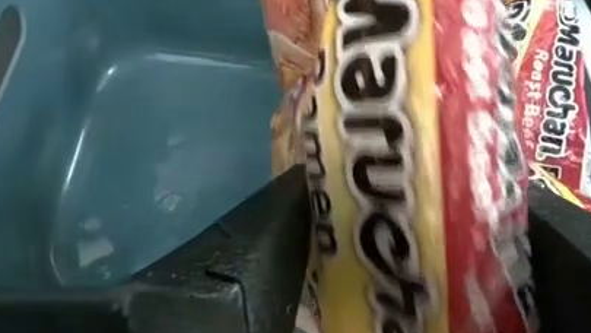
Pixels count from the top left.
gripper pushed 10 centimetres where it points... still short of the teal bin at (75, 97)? Nope.
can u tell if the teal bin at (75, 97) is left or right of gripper Hmm, left.
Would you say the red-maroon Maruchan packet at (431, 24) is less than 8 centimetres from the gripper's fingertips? Yep.
